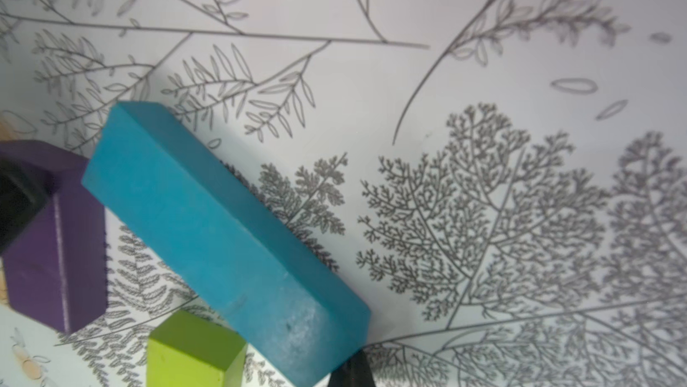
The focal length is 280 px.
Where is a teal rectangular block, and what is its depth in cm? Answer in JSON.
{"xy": [218, 240], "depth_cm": 7.8}
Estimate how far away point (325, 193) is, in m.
0.08
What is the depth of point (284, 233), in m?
0.09
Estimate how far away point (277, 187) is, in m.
0.09
